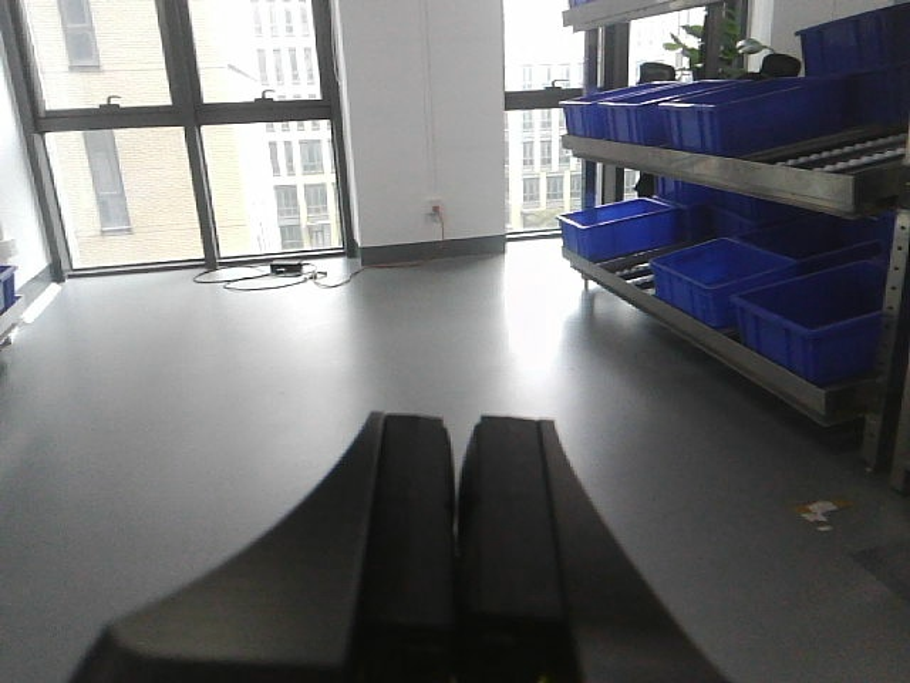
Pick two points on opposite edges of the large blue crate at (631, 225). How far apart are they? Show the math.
Real span ≈ 49.1 cm
Endpoints: (563, 242), (679, 214)
Span in the image = √((679 - 563)² + (242 - 214)²) = 119 px
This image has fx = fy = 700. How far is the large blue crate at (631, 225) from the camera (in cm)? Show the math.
Distance = focal length · real span / span in the image = 700 · 49.1 / 119 = 288.8 cm
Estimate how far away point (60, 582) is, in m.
1.463
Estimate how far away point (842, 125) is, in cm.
208.7
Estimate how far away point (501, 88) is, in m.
3.720
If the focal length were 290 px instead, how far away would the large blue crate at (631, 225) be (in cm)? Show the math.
Distance = focal length · real span / span in the image = 290 · 49.1 / 119 = 119.7 cm
